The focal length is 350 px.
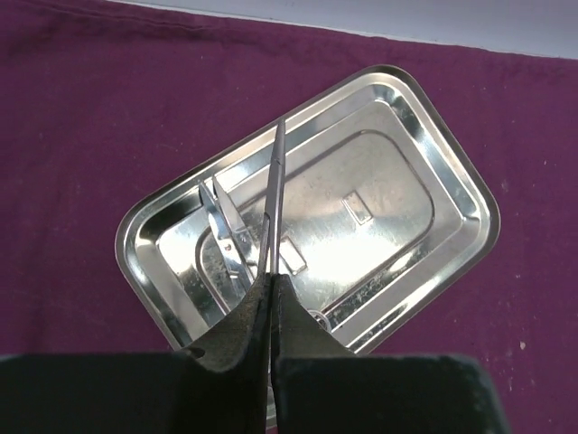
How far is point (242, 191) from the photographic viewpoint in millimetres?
240

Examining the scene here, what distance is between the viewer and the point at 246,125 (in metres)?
0.247

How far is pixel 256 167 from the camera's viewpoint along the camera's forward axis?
0.244m

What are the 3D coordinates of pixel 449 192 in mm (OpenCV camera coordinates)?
(118, -21, 267)

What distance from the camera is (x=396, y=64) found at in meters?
0.273

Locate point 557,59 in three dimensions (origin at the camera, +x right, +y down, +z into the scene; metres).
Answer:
(0.230, -0.140, 0.304)

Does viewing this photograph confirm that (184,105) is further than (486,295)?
No

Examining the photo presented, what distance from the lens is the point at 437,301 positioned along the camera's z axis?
0.256 metres

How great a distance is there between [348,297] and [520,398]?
0.503 ft

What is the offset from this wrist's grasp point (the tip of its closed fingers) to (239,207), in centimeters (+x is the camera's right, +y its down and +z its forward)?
(-2.9, -3.3, 9.0)

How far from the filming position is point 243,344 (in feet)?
0.255

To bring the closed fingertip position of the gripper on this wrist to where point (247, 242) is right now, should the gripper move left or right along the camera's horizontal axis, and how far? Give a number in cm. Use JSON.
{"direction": "left", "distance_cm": 2.3}

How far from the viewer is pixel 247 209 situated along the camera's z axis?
0.239 metres

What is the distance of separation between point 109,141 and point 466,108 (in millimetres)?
267

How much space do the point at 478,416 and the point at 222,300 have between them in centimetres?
21.1

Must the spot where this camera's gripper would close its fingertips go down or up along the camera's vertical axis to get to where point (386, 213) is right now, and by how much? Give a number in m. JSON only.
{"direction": "up", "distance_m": 0.029}

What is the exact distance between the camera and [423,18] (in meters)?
0.284

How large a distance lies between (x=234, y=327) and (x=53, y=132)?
0.210 meters

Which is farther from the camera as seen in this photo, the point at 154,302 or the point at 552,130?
the point at 552,130

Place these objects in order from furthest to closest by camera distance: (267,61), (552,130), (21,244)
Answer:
(552,130) → (267,61) → (21,244)

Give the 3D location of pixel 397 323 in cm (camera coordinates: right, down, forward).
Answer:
(7.3, 7.3, 24.7)

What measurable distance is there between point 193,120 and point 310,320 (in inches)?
7.44

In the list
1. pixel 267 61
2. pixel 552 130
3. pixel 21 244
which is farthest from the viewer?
pixel 552 130

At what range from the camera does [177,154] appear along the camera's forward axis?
236 mm

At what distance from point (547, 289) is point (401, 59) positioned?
0.215 meters

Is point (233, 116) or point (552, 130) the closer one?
point (233, 116)

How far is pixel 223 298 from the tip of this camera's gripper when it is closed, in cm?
9.3
